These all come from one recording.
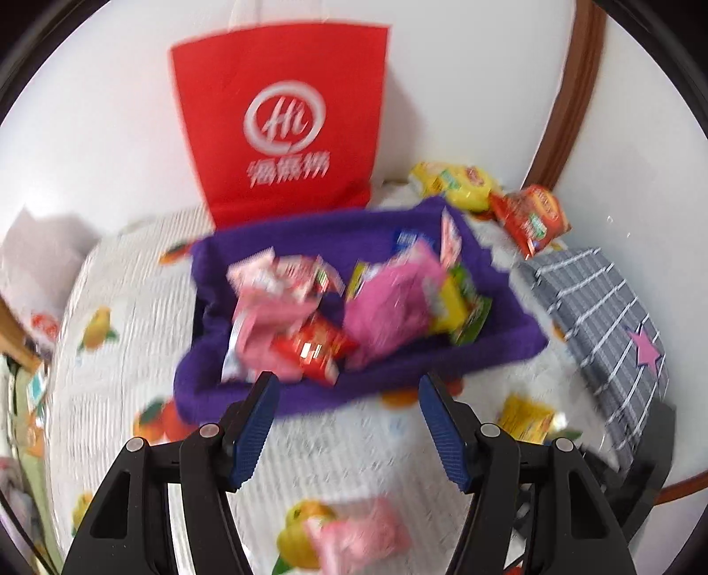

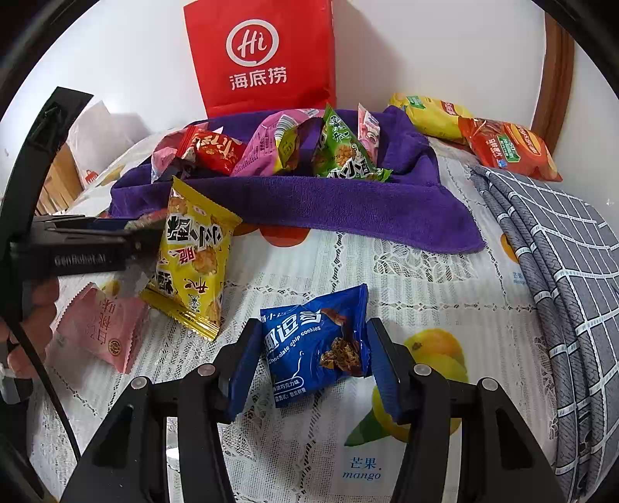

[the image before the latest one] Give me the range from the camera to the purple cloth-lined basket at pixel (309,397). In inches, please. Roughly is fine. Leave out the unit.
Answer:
8
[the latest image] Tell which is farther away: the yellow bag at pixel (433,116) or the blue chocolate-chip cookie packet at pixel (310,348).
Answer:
yellow bag
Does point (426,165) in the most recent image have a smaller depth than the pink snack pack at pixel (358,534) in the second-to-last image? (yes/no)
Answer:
no
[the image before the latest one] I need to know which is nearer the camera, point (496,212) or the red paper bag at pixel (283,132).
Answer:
red paper bag at pixel (283,132)
